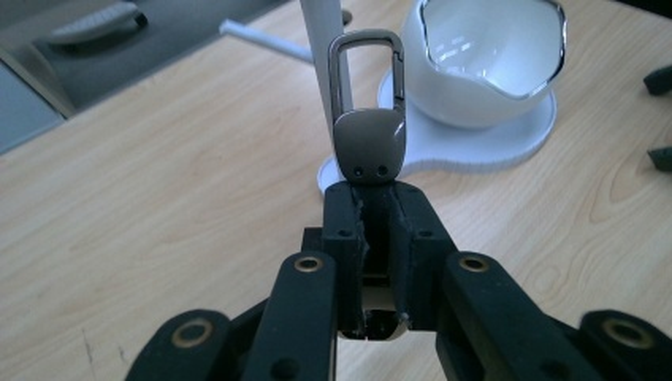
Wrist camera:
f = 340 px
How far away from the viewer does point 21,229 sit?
around 32.4 centimeters
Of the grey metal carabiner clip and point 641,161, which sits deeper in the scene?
point 641,161
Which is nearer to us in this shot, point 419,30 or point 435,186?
point 419,30
